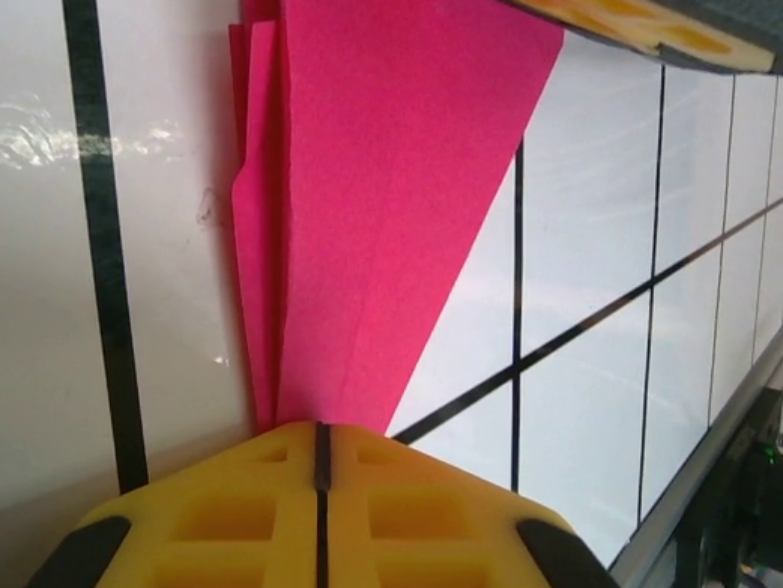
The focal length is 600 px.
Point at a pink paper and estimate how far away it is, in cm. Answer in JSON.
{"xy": [259, 209], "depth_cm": 8.3}
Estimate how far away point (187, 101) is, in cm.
7.6
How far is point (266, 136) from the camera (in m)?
0.082
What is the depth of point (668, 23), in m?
0.071
